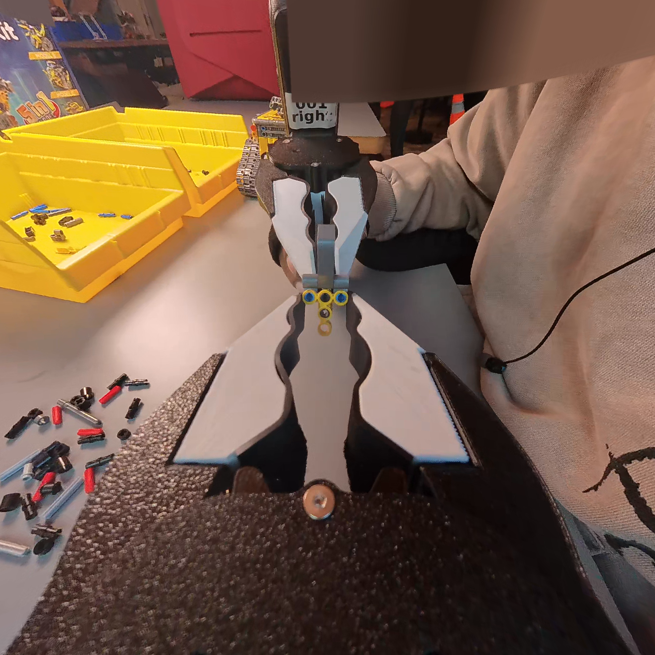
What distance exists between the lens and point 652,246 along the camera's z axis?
134mm

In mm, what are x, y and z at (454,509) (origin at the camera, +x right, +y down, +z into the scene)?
(24, 34, 51)

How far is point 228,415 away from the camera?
7.3cm

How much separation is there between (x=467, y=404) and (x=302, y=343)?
20.1cm

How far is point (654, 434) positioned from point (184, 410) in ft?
0.646

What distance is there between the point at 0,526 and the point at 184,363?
0.453 feet

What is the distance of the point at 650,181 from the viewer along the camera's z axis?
14.0 cm

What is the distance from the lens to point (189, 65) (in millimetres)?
774

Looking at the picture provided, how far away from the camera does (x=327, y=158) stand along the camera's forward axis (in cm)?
21.3

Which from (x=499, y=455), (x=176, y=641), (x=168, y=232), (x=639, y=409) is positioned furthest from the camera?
(x=168, y=232)

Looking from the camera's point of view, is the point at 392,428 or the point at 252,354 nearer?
the point at 392,428

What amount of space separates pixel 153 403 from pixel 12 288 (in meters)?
0.255

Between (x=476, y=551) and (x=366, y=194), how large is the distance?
200mm

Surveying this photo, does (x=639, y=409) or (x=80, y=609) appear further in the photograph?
(x=639, y=409)

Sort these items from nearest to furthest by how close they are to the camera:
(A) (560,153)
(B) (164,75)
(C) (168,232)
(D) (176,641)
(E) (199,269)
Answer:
(D) (176,641) → (A) (560,153) → (E) (199,269) → (C) (168,232) → (B) (164,75)

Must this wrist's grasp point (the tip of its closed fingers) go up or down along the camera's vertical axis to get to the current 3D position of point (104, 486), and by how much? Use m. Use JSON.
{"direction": "down", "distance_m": 0.048}

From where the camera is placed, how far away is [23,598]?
0.471 ft

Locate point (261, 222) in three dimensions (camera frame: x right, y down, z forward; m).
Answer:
(-0.105, -0.167, 0.437)

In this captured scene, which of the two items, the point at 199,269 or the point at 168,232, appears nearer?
the point at 199,269

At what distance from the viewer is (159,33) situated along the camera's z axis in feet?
11.038

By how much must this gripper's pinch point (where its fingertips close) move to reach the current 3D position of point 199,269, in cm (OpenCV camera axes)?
(-16.2, -5.9, 19.6)

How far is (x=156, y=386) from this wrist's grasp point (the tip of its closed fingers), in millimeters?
177

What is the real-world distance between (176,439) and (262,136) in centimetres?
50.2

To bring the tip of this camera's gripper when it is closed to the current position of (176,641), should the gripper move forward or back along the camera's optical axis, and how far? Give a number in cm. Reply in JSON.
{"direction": "back", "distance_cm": 11.5}

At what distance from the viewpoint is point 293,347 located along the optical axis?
0.344 ft

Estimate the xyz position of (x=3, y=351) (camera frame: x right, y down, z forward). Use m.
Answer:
(-0.300, 0.022, 0.255)

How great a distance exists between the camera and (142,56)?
9.189 ft
